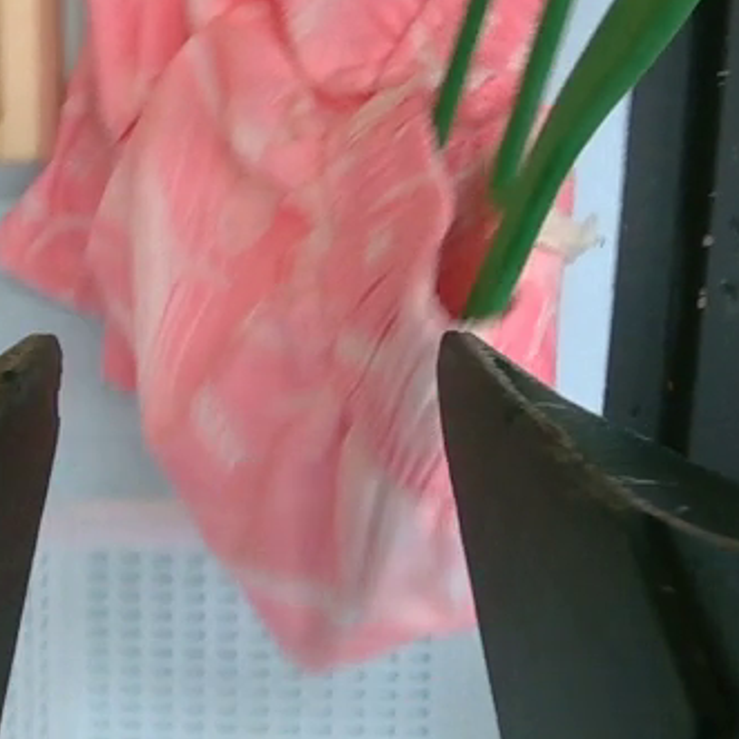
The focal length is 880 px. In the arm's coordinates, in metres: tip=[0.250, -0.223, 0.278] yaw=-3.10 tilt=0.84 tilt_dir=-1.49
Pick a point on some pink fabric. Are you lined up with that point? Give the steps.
Pink fabric: at (248, 202)
Spot straight below the gripper: (269, 303)
Offset right in the image ≈ -0.009 m
Offset up in the image ≈ 0.029 m
Image right, in the arm's axes = (cos(yaw), sin(yaw)) = (cos(-3.10), sin(-3.10)) = (-0.999, -0.042)
Image up, in the arm's axes = (-sin(yaw), cos(yaw)) = (0.042, -0.999)
Move = offset right * image right + offset up * image up = -0.009 * (-0.999, -0.042) + 0.029 * (0.042, -0.999) = (0.010, -0.029) m
Goal = tip + move = (0.250, -0.223) + (0.010, -0.029) = (0.260, -0.252) m
Length of the move = sqrt(0.010^2 + (-0.029)^2) = 0.031 m
Lined up (within 0.02 m)? 0.031 >= 0.02, so no
